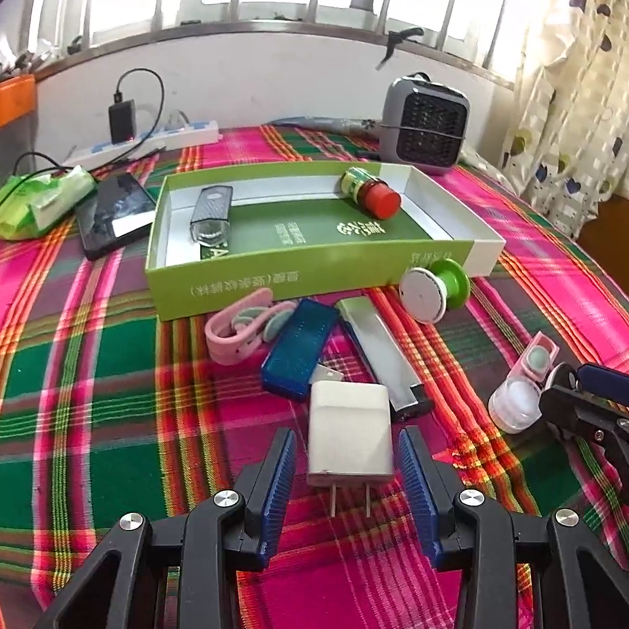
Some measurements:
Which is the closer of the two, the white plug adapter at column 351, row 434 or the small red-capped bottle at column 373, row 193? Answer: The white plug adapter is closer to the camera.
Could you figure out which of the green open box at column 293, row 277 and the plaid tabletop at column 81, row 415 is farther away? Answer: I think the green open box.
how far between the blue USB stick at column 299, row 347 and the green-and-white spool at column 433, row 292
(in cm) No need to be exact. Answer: Best guess: 8cm.
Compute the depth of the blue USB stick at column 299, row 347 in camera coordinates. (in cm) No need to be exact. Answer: Estimated at 15cm.
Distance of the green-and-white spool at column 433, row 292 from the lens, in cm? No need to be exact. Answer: Somewhere near 17cm.
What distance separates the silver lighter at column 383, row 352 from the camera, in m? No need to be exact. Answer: Approximately 0.16m.
